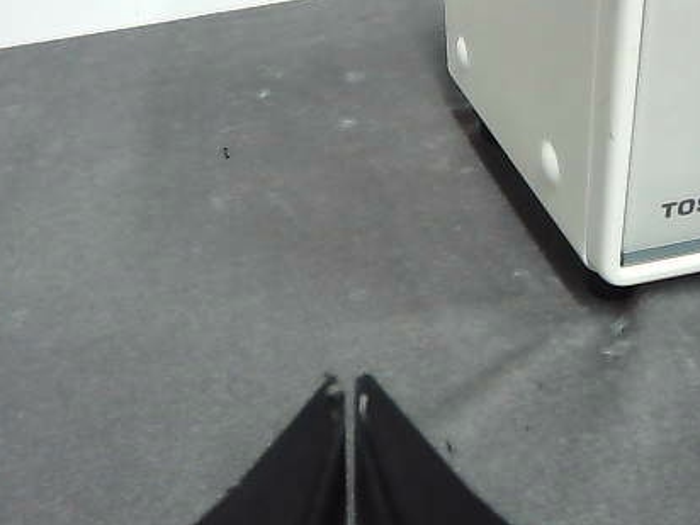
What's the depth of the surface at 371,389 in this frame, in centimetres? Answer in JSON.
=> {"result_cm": 11.1}
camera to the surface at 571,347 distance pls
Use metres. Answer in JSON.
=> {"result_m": 0.295}
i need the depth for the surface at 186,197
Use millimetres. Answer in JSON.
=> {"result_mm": 423}
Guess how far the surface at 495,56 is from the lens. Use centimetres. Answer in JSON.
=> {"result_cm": 34.5}
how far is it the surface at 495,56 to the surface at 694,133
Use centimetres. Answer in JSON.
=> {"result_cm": 11.8}
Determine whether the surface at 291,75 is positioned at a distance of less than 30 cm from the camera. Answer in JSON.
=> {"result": false}
